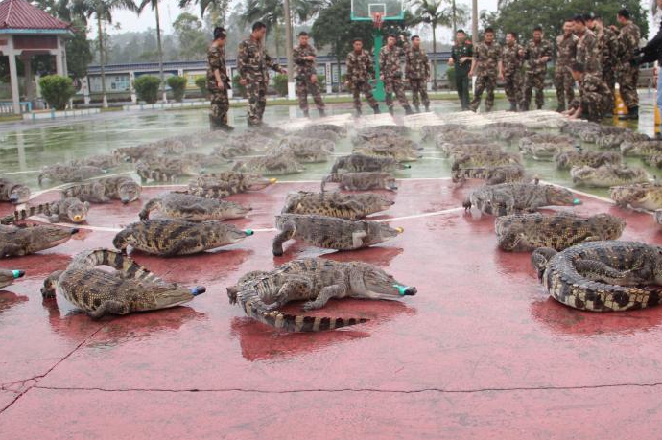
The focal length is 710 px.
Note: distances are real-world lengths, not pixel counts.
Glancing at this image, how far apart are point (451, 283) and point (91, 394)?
7.22 feet

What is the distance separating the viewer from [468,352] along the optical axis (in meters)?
3.25

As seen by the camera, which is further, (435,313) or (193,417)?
(435,313)

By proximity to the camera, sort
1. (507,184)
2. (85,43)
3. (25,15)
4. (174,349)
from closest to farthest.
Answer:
(174,349)
(507,184)
(25,15)
(85,43)

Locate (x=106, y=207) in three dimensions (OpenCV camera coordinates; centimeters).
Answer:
(-237, -13, 769)

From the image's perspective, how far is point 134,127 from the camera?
20795 millimetres

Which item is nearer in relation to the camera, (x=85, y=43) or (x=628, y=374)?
(x=628, y=374)

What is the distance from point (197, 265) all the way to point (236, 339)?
162cm

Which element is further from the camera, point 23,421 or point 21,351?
point 21,351

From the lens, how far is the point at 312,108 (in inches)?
985

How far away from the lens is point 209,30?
8004 centimetres

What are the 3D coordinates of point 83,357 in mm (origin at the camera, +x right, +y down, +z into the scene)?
(-1182, 659, 3476)

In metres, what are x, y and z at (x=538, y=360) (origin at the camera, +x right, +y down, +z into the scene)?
(0.92, 0.63, 3.10)

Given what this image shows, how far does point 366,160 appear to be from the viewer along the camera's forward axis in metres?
8.74

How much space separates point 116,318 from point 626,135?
8.87 meters

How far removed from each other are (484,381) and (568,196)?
3.85 metres

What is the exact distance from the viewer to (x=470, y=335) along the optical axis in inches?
136

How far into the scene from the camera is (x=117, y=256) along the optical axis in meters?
4.62

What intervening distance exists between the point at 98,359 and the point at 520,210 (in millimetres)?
3931

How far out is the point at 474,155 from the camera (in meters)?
8.76

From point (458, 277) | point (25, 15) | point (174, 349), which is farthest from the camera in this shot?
point (25, 15)

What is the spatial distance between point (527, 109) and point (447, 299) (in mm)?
16204

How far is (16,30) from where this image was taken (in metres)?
32.0
